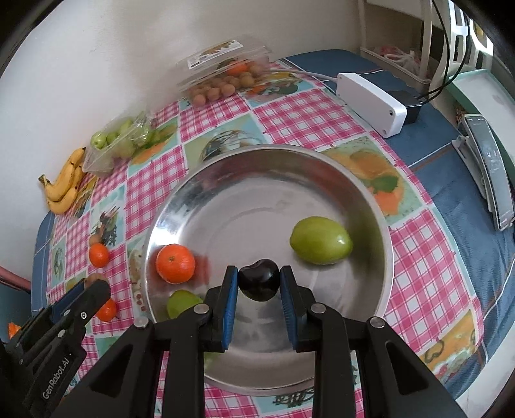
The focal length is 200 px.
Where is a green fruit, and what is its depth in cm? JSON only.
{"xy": [320, 240], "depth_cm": 14.5}
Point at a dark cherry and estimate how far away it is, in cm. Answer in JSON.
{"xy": [258, 279], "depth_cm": 11.3}
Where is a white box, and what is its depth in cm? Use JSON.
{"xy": [370, 103], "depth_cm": 19.2}
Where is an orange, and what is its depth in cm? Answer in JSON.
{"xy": [175, 263], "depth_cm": 17.0}
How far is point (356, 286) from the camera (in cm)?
14.7
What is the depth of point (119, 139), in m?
0.270
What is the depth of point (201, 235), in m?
0.210
